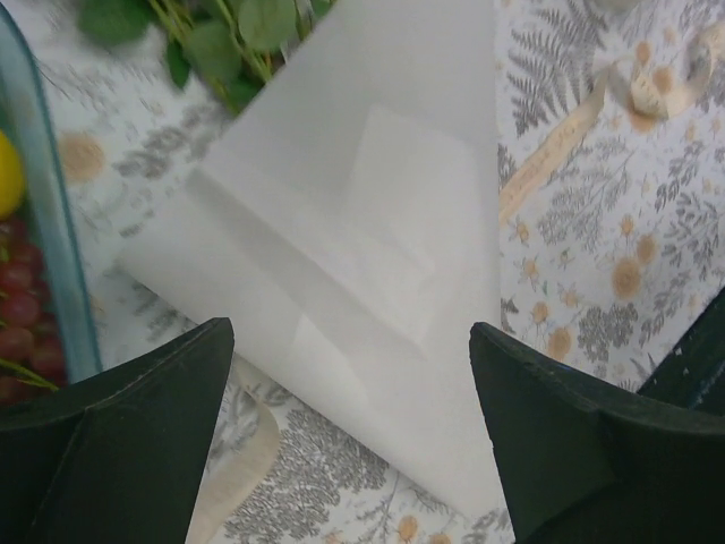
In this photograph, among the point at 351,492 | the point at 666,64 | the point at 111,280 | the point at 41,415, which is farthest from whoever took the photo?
the point at 666,64

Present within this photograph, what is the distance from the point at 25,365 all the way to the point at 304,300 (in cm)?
15.0

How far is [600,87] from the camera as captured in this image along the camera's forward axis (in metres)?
0.421

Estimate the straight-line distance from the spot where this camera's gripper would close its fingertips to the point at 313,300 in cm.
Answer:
11.0

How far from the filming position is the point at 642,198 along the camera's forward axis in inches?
17.74

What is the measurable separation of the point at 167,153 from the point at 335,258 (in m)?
0.134

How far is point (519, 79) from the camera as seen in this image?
0.385 meters

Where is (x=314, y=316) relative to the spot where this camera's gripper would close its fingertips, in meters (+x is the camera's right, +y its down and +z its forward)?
(-0.022, 0.006, 0.111)

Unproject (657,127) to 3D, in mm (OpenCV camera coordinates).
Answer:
(315, -154, 454)

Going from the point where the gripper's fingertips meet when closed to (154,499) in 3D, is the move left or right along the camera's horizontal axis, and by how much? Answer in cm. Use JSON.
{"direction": "left", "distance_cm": 4.1}

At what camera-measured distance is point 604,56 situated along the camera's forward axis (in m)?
0.422

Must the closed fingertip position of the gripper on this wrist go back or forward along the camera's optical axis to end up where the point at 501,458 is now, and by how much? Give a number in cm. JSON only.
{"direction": "back", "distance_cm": 3.0}

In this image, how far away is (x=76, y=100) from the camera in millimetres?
264

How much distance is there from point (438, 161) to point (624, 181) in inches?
10.50

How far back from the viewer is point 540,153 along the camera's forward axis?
396 millimetres

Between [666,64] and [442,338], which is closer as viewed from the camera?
[442,338]

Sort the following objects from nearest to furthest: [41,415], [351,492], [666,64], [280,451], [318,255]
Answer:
[41,415] < [318,255] < [280,451] < [351,492] < [666,64]

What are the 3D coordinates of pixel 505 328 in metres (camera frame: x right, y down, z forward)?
(0.135, 0.046, 0.393)

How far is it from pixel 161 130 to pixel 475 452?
31.0 centimetres

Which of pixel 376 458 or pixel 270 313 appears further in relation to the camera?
pixel 376 458

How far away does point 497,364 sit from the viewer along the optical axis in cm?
12.2

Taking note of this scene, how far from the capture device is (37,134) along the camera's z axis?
189mm

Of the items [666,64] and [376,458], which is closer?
[376,458]

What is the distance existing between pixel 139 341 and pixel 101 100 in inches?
5.96

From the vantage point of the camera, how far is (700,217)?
1.597 feet

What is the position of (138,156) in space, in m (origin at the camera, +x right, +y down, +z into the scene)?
(-0.136, -0.075, 0.278)

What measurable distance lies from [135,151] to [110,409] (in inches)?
9.62
